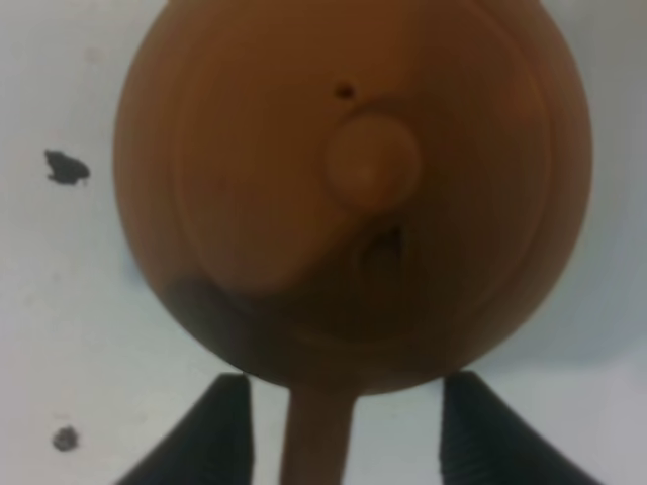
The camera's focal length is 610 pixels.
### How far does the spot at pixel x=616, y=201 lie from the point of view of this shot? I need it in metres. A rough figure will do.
About 0.16 metres from the camera.

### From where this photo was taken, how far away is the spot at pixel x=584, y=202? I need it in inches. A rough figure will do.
The depth is 6 inches.

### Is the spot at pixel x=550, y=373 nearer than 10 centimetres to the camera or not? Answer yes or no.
no

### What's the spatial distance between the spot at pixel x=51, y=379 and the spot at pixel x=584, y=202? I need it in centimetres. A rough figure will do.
Close to 15 centimetres.

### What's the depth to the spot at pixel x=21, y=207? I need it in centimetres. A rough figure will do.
That's 16 centimetres.

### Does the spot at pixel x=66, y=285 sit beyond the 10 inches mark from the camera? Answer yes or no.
no

